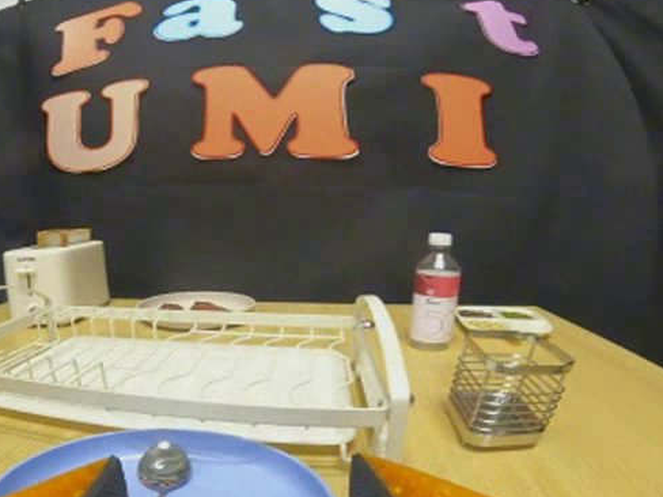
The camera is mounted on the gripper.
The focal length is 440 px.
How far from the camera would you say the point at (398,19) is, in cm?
About 87.6 centimeters from the camera.
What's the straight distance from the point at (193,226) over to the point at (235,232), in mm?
Approximately 91 millimeters.
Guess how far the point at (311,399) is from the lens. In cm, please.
Estimated at 40.2 centimeters.
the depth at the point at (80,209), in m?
It's 0.883 meters away.
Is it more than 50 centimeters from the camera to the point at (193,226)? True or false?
true
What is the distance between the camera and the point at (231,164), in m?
I'd say 0.886 meters.
